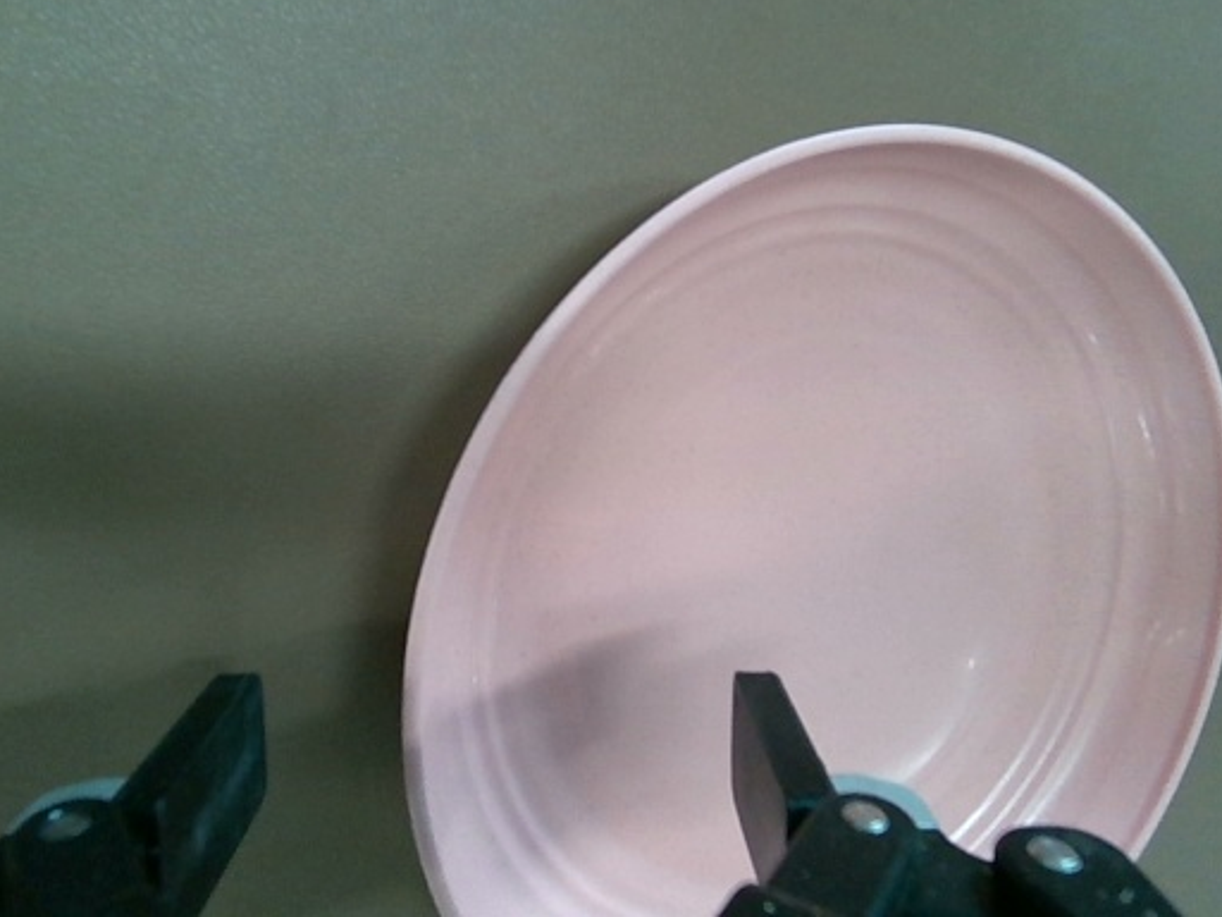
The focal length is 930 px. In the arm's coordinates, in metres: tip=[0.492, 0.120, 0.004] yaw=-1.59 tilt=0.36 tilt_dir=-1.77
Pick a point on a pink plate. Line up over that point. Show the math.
Pink plate: at (874, 433)
Spot straight below the gripper: (492, 694)
Error right in the picture ~ 0.090 m
Error up in the picture ~ 0.038 m
Picture right, in the arm's axes = (cos(yaw), sin(yaw)) = (cos(-1.59), sin(-1.59)) = (-0.019, -1.000)
Picture up, in the arm's axes = (-sin(yaw), cos(yaw)) = (1.000, -0.019)
Move = error right * picture right + error up * picture up = 0.090 * (-0.019, -1.000) + 0.038 * (1.000, -0.019) = (0.036, -0.091) m
Target = tip + move = (0.492, 0.120) + (0.036, -0.091) = (0.528, 0.029) m
Distance to move = sqrt(0.036**2 + (-0.091)**2) = 0.098 m
Lined up to begin with (within 0.02 m)? 0.098 >= 0.02, so no
